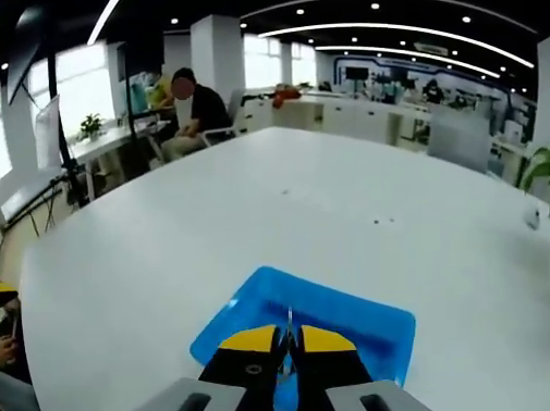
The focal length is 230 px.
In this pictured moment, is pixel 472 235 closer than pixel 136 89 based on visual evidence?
Yes

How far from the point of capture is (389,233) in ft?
1.155

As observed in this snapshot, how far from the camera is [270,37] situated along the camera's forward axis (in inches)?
192.73

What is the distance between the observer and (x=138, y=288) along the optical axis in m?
0.271

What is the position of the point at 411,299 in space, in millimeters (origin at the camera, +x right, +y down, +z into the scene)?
(170, 117, 234)

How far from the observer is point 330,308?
0.683 ft

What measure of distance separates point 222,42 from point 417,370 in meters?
4.444

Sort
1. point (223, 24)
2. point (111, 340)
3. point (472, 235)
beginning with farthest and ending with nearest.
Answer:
point (223, 24), point (472, 235), point (111, 340)

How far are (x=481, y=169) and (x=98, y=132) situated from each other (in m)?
3.793

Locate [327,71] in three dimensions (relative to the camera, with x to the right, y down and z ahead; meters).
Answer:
(1.430, -3.840, 5.613)

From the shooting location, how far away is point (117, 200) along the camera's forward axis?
525mm

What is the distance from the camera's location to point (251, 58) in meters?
4.798

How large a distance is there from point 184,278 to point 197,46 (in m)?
4.379

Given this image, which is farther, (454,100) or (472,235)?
(454,100)

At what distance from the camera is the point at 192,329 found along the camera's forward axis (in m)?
0.222

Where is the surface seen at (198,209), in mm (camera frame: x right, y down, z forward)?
(-156, 7, 453)

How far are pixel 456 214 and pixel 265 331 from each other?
1.624 ft

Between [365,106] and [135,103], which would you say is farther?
[365,106]

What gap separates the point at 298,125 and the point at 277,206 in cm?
305.7

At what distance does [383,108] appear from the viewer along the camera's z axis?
223.4 centimetres

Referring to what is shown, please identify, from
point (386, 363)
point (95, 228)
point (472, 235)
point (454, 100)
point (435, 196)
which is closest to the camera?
point (386, 363)

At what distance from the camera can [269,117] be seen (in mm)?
3013

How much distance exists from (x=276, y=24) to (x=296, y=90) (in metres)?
2.706
